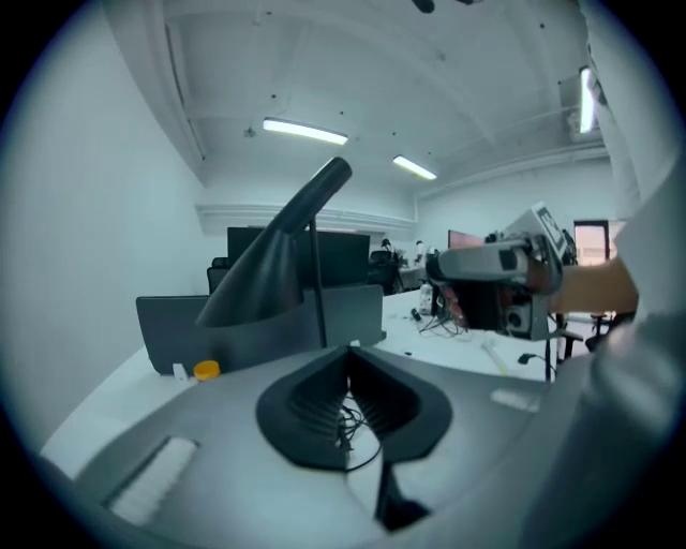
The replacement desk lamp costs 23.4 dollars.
If you measured straight from pixel (348, 299) to the lamp at (269, 273) with a ruler, what would you get in millimeters? Number only.

400

Could you estimate how far the lamp at (269, 273) is from the camera in millimeters? Number only.

179

I'm wondering how far pixel (344, 307) is from pixel (244, 212). [millimeters] Number only.

3162

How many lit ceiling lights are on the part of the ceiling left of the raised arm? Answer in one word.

Two

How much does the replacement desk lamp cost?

The replacement desk lamp costs 23.4 dollars.

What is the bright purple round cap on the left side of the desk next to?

The round cap is orange-yellow, not purple; it's beside a small white object.

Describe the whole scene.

This is a wide fisheye view of a bright office with white walls and long ceiling lights. A black cone-headed desk lamp stands near the middle, with dark screens or panels and chairs behind it. On the right, a person's arm reaches toward a handheld device above a white desk with cables on it.

Is pixel (348, 299) or is pixel (403, 192) the farther one from the camera?

pixel (403, 192)

